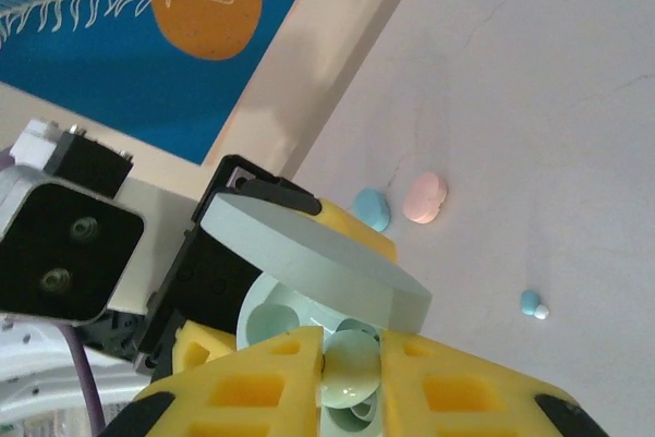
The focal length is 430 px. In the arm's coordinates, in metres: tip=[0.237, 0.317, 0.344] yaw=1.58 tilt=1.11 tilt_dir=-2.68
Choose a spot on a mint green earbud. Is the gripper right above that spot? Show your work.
Mint green earbud: pixel (358, 364)
Spot straight below the gripper: (352, 347)
Gap right in the picture ≈ 0.001 m
Gap up in the picture ≈ -0.004 m
Picture right, in the arm's axes = (cos(yaw), sin(yaw)) = (cos(1.58), sin(1.58)) = (-0.009, 1.000)
Picture up, in the arm's axes = (-sin(yaw), cos(yaw)) = (-1.000, -0.009)
Move = gap right · picture right + gap up · picture up = 0.001 · (-0.009, 1.000) + (-0.004) · (-1.000, -0.009) = (0.004, 0.001) m
Goal = tip + move = (0.237, 0.317) + (0.004, 0.001) = (0.241, 0.318) m
Distance to move = √(0.004² + 0.001²) = 0.004 m
Lined up (within 0.02 m)? 0.004 < 0.02, so yes
